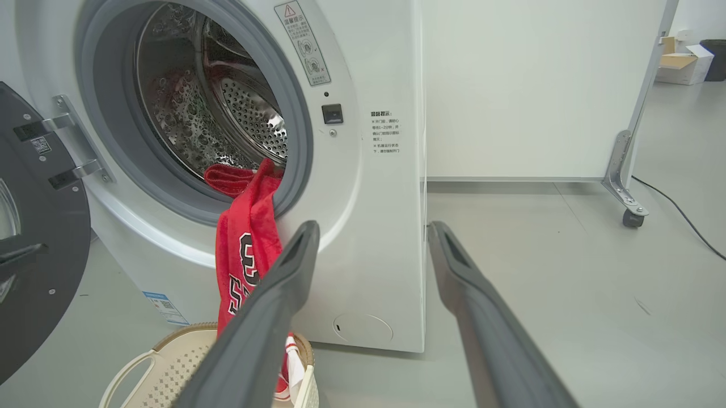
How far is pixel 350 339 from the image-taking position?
1.571 feet

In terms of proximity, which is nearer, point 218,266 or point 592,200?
point 218,266

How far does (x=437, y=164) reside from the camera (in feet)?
2.797

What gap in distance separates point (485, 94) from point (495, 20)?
0.541ft

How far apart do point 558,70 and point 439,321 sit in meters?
0.673

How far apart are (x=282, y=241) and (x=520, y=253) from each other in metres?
0.572

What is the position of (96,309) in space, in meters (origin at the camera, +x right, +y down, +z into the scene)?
(-0.667, 0.212, 0.678)

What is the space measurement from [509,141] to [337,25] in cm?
70.7

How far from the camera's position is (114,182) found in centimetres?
39.7

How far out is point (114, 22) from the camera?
280 millimetres

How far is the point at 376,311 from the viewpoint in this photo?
0.422 metres

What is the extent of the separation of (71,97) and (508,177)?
95.3cm

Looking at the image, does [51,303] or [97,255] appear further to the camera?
[97,255]

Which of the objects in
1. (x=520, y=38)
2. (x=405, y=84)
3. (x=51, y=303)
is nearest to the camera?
(x=405, y=84)

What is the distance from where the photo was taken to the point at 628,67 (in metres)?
0.627

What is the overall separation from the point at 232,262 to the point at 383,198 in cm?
22.5

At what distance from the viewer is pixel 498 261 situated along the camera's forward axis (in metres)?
0.654

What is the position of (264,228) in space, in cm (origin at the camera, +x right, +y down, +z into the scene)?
(-12.6, 0.3, 36.3)

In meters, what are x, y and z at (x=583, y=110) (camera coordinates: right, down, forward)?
(0.579, -0.298, 0.694)

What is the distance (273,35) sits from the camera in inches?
9.89

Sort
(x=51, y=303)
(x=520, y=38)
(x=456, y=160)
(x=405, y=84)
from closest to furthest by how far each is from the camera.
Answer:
1. (x=405, y=84)
2. (x=51, y=303)
3. (x=520, y=38)
4. (x=456, y=160)

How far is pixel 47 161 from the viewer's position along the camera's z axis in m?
0.324

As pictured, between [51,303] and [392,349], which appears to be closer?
[51,303]
